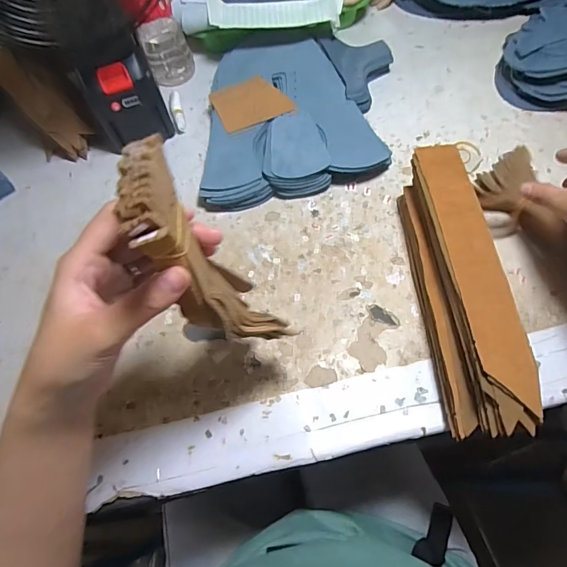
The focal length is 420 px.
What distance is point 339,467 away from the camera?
530 millimetres

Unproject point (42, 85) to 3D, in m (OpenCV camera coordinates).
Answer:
(-0.266, -0.219, 0.483)

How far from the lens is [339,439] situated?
1.164 ft

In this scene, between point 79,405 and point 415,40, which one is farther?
point 415,40

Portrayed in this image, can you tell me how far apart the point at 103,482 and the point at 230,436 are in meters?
0.112

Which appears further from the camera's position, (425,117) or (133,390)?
(425,117)

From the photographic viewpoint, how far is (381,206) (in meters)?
0.458

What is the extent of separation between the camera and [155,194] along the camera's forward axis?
0.197 metres

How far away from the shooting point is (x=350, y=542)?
1.078ft

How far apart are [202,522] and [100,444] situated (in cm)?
22.8

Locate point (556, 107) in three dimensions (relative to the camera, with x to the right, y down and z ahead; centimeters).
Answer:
(31.7, -20.3, 47.7)

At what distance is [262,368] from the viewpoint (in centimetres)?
38.8

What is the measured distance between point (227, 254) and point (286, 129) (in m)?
0.163

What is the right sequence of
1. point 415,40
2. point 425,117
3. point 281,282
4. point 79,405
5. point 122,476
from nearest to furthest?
point 79,405 < point 122,476 < point 281,282 < point 425,117 < point 415,40

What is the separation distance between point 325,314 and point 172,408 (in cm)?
16.8

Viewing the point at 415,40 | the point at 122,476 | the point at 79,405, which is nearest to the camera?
the point at 79,405

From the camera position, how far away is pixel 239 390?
382mm

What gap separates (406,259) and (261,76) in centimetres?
29.5

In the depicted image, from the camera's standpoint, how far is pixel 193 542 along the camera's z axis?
51.8 centimetres

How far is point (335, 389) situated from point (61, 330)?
235 mm

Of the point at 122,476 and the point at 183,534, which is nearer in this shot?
the point at 122,476

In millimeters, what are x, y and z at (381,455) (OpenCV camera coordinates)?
(130, 226, 534)

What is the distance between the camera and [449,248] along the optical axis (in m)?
0.343
